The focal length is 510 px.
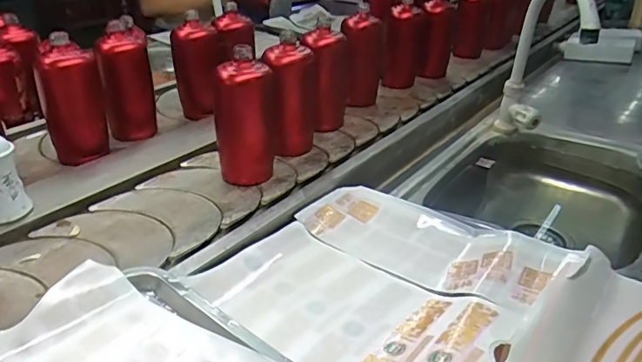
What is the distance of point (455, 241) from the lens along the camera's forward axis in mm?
638

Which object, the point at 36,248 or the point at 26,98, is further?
the point at 26,98

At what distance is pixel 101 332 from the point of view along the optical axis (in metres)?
0.448

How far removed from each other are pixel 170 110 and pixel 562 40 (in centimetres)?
118.1

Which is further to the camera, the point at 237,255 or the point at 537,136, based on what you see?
the point at 537,136

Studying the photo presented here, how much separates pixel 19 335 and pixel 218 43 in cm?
67.1

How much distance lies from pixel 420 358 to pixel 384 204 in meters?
0.280

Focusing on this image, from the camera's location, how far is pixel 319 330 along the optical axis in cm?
50.6

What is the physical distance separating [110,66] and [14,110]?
221 millimetres

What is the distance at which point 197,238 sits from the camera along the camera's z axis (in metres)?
0.595

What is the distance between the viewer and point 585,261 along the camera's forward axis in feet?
1.791

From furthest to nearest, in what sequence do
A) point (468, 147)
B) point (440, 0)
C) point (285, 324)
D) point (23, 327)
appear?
1. point (440, 0)
2. point (468, 147)
3. point (285, 324)
4. point (23, 327)

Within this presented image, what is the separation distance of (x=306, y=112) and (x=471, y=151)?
332 millimetres

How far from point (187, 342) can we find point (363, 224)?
1.019 ft

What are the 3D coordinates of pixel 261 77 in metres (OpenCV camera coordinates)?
(-0.082, -0.142, 0.696)

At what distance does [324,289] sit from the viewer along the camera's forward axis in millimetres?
569

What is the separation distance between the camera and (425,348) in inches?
18.15

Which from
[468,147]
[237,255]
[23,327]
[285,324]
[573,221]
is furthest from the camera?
[468,147]

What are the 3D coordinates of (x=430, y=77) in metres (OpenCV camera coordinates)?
(0.262, -0.247, 1.222)

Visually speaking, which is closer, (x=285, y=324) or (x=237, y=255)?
(x=285, y=324)

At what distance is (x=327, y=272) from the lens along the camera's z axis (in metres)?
0.593

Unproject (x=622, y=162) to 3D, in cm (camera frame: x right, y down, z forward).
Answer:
(54.7, -3.4, 92.4)

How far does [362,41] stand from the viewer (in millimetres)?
1021
